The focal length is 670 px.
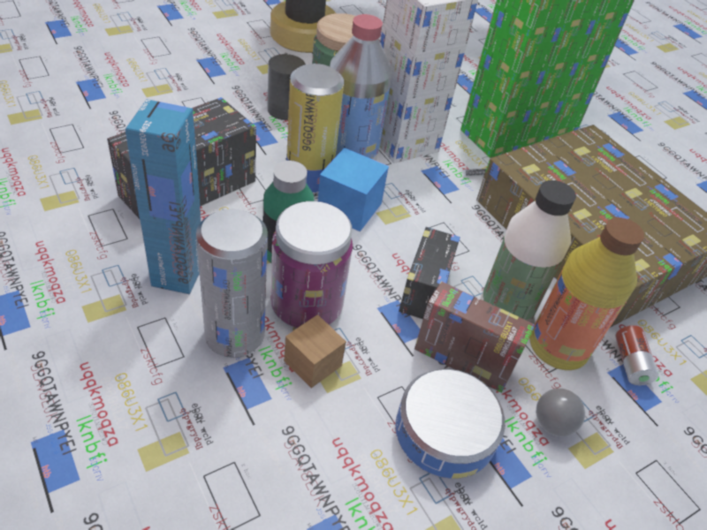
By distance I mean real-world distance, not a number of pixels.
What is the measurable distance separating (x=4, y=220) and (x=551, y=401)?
0.544 metres

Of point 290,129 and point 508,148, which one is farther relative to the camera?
point 508,148

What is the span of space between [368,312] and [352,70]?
25.0cm

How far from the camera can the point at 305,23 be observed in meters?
0.927

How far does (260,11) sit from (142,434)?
0.703 m

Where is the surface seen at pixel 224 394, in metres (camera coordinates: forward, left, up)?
(0.560, 0.107, -0.108)

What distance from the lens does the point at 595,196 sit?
0.697 meters

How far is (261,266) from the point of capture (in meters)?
0.514

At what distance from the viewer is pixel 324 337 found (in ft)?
1.855

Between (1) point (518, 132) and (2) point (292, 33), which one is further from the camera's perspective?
(2) point (292, 33)

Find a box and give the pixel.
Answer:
[602,199]

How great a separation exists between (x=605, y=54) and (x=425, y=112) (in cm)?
23.5

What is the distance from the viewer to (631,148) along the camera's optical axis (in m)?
0.872

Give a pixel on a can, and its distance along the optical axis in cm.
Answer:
(449, 423), 52.5 cm

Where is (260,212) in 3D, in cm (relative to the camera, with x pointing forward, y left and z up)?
(71.3, 9.9, 5.6)

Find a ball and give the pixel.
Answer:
(560, 412)

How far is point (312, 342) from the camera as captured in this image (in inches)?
22.08

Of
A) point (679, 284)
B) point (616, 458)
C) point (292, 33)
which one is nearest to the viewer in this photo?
point (616, 458)

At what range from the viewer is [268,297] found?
2.084ft

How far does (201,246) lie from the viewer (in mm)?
493
